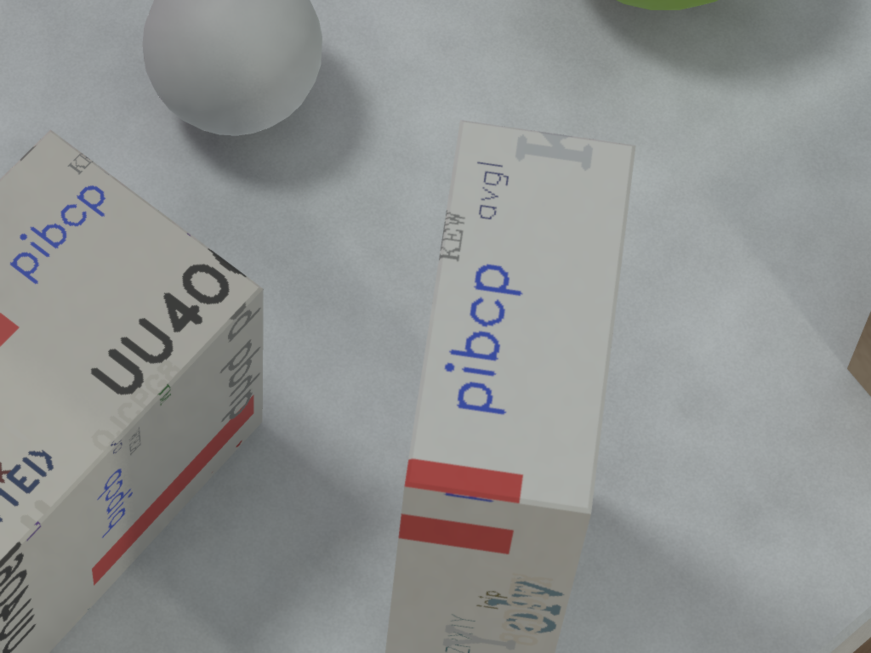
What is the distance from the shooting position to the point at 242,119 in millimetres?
785

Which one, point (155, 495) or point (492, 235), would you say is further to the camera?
point (155, 495)

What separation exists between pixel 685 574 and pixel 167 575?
0.431 feet

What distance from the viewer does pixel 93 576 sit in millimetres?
734

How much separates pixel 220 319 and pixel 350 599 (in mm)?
93

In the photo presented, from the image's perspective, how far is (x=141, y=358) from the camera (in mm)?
695

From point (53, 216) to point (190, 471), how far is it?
7.8 cm

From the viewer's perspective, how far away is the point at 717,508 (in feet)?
2.529

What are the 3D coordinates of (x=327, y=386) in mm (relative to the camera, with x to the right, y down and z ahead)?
(-28, 16, 780)

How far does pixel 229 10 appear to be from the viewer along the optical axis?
30.46 inches

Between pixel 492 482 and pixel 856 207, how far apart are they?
0.260 meters

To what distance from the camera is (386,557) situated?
29.91 inches

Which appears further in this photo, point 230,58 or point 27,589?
point 230,58

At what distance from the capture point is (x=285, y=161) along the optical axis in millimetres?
809

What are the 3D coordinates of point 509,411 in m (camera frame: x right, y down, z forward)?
(0.015, 0.017, 0.589)

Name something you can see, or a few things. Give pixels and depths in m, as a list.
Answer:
- ball (232,60): 0.773 m

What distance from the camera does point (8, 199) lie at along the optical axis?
712 millimetres

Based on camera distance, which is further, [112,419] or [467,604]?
[112,419]
